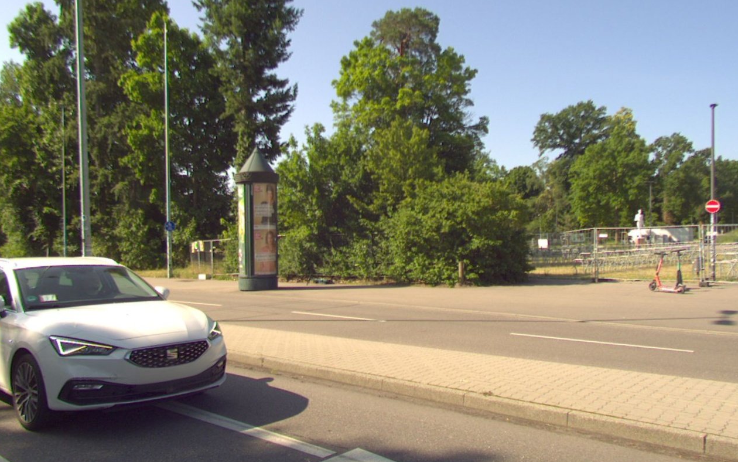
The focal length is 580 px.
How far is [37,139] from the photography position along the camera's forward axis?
158ft

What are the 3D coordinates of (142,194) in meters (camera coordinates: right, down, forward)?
(-15.61, -2.41, 39.51)

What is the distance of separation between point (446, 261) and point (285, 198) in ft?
29.4

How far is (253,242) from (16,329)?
16.9 m

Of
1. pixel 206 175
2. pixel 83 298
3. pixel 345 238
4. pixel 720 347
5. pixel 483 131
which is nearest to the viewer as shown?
pixel 83 298

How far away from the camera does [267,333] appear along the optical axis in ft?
32.9

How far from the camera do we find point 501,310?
15.2m

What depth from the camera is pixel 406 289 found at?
21.8 meters

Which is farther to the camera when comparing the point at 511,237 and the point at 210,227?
the point at 210,227

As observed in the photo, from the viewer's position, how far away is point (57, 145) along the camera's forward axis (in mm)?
42684

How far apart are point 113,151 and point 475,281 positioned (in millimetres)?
29168

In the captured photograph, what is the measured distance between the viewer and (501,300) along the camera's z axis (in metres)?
17.3

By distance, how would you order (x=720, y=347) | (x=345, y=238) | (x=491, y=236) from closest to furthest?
1. (x=720, y=347)
2. (x=491, y=236)
3. (x=345, y=238)

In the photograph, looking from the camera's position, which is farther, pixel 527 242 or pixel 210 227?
pixel 210 227

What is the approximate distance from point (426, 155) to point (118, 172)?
2386 centimetres

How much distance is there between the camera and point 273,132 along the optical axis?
111 ft

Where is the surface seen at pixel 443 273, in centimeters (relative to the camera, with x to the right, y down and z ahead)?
(275, 156, 2196)

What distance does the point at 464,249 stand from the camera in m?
21.5

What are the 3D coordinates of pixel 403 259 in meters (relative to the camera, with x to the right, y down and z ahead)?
(1.37, 1.09, 23.24)

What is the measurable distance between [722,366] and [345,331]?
6118 millimetres

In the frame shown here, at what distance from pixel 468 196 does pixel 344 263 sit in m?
5.97

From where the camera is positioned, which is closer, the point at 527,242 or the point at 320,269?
the point at 527,242

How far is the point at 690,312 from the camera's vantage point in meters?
14.2
